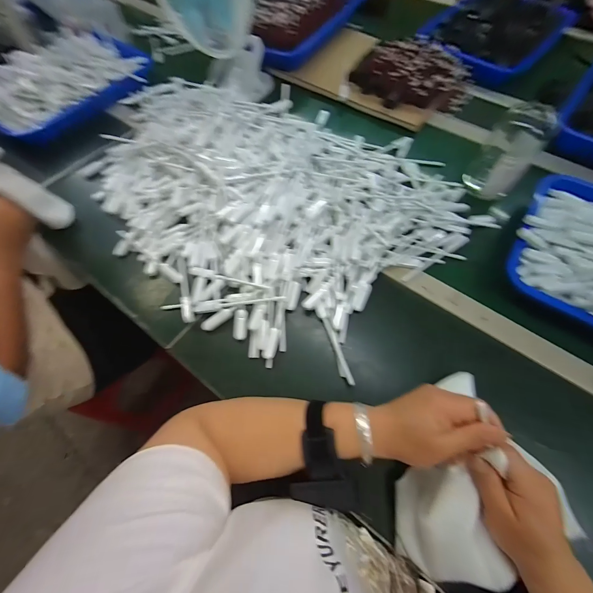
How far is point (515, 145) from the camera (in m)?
0.422
